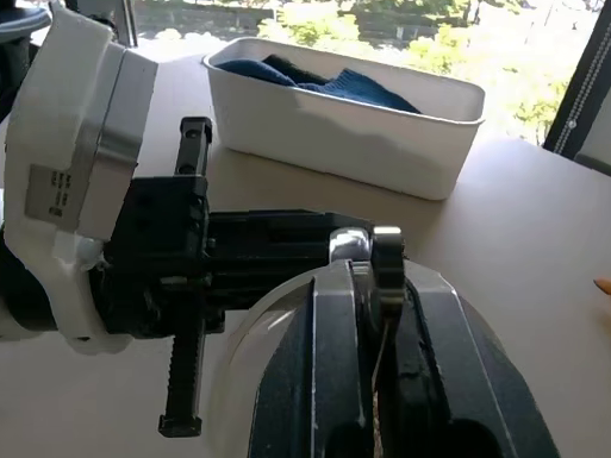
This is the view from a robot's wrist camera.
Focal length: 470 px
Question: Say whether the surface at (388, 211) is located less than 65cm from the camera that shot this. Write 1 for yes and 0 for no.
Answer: 1

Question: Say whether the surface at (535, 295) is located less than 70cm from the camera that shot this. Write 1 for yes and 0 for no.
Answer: 1

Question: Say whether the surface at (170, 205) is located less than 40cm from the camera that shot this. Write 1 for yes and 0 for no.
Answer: 1

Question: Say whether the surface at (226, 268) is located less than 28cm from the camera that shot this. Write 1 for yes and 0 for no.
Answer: 1

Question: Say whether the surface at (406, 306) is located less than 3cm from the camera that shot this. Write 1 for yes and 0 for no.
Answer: 0

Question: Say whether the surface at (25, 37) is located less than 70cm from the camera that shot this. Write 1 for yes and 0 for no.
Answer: 0

